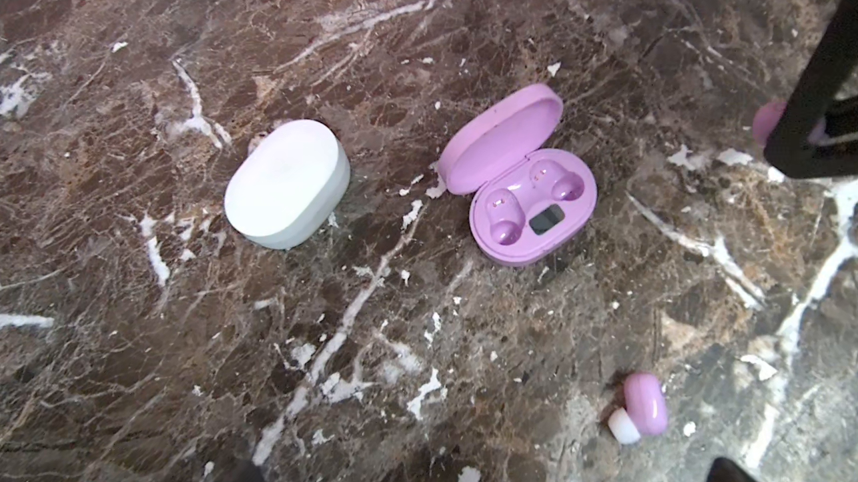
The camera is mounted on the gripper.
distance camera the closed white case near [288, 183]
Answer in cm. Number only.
20.3

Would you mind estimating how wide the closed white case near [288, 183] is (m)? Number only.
0.058

